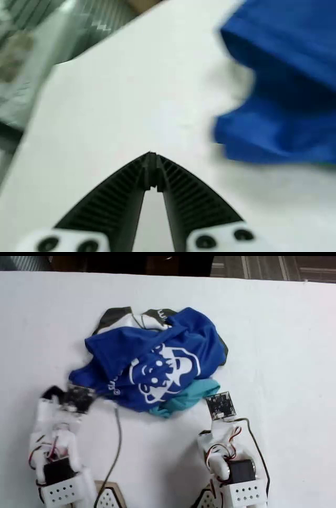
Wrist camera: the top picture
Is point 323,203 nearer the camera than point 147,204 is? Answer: Yes.
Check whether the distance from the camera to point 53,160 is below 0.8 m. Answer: Yes.
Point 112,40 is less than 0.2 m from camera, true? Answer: No.
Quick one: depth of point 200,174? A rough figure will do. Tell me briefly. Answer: Maybe 0.21 m.
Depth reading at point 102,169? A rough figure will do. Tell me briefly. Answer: 0.29 m, roughly.
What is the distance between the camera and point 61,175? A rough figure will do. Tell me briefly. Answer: Approximately 0.33 m.
